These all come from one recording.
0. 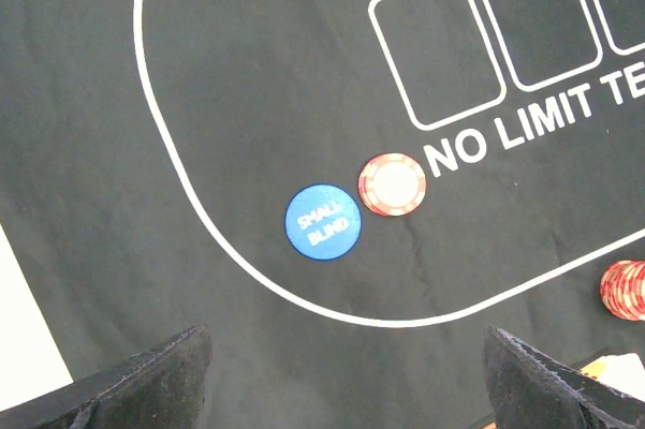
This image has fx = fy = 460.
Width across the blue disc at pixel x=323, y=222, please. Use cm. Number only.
4.9
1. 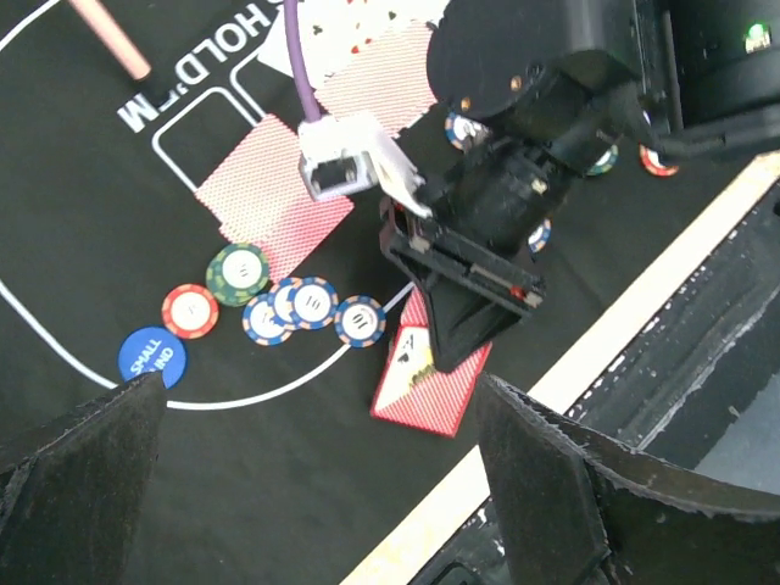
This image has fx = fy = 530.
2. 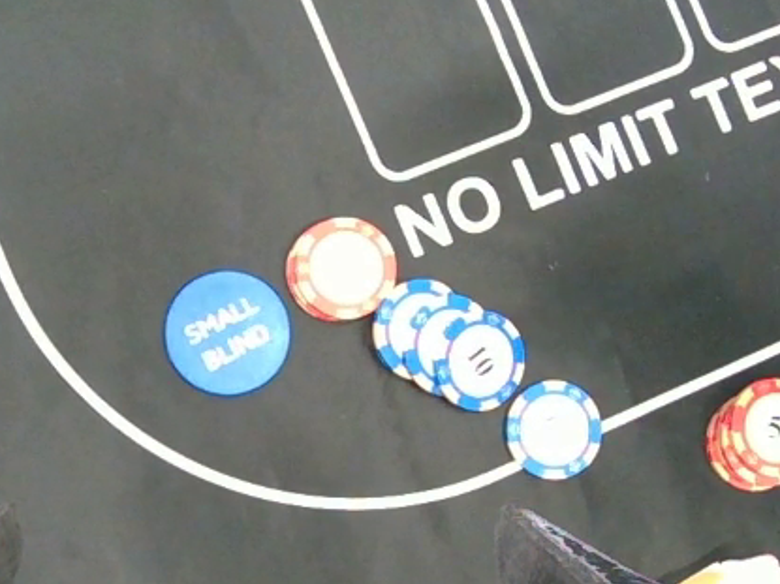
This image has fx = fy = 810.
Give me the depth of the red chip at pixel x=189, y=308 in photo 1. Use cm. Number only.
38.4
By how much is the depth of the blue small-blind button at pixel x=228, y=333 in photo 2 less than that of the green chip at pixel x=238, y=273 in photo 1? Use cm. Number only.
6.5
